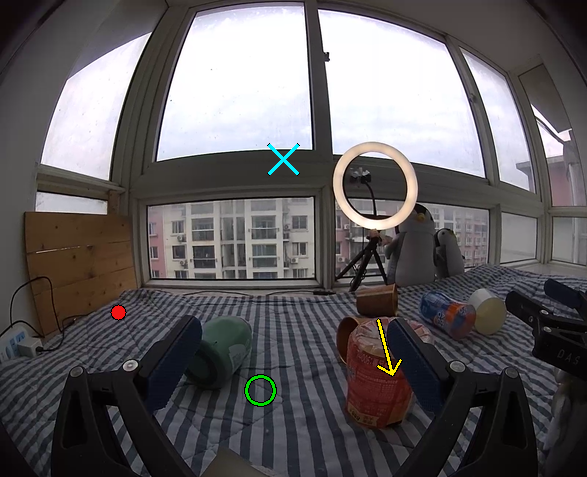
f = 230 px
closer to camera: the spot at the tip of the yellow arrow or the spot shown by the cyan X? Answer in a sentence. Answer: The spot at the tip of the yellow arrow is nearer the lens.
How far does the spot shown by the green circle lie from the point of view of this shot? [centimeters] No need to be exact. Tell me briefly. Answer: Somewhere near 23 centimeters.
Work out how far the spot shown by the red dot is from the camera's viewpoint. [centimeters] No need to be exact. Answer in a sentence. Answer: That's 41 centimeters.
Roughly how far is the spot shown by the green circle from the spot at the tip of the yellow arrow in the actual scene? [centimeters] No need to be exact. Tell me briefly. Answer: About 16 centimeters, straight-line.
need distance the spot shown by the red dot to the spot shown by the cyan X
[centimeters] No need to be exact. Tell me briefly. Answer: Just about 66 centimeters.
